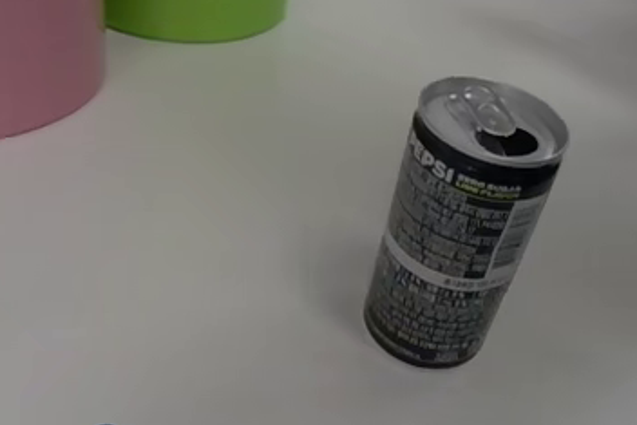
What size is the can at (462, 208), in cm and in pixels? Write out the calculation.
Physical size ≈ 11.1 cm
Edge pixels: (408, 362), (506, 86)
Size in the image = √((506 - 408)² + (362 - 86)²) = 293 px
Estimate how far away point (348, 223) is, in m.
0.344
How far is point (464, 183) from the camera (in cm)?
22.6
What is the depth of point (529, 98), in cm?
25.3
